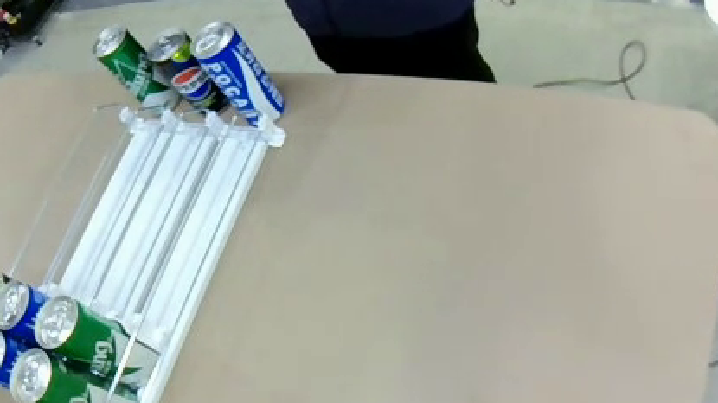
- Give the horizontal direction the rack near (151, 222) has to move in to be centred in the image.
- Right.
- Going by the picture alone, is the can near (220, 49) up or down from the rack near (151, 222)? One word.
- Up.
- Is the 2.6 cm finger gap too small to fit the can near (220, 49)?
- Yep.
